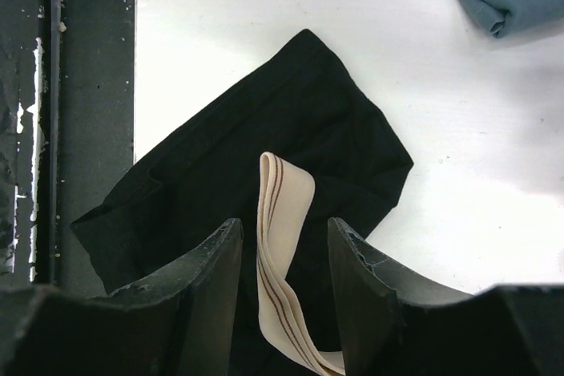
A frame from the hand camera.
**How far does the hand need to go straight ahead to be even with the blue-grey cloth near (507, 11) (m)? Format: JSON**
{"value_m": 0.142}

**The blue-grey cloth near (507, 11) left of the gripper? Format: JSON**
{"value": false}

